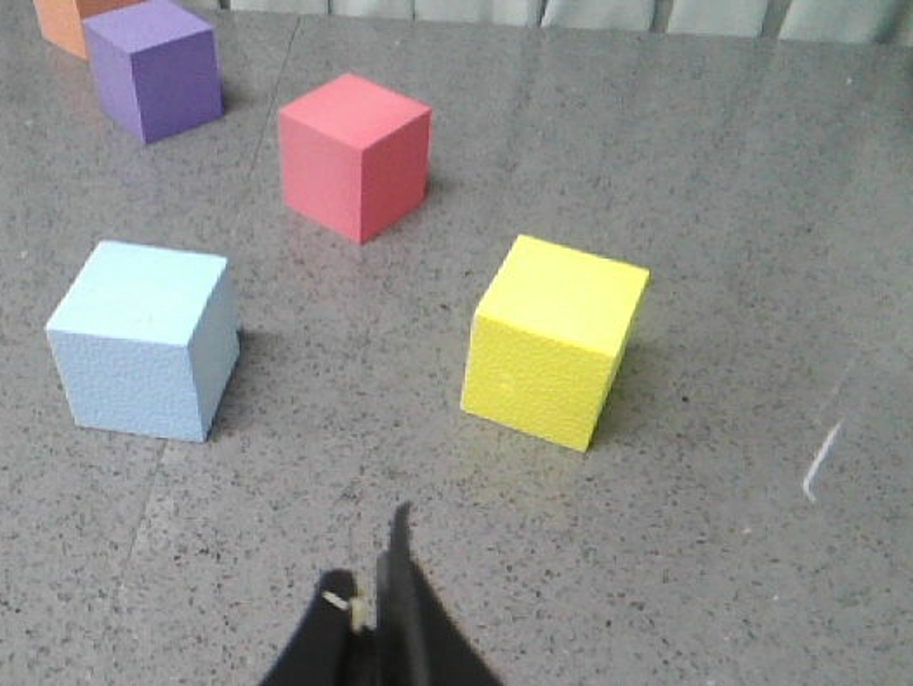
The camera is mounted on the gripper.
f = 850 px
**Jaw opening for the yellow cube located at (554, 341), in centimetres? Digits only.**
6.1

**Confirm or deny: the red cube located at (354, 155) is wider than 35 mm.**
Yep

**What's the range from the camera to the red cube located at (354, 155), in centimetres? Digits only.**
44.8

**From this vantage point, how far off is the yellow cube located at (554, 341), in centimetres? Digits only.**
34.6

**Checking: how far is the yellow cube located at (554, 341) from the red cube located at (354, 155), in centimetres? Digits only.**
16.7

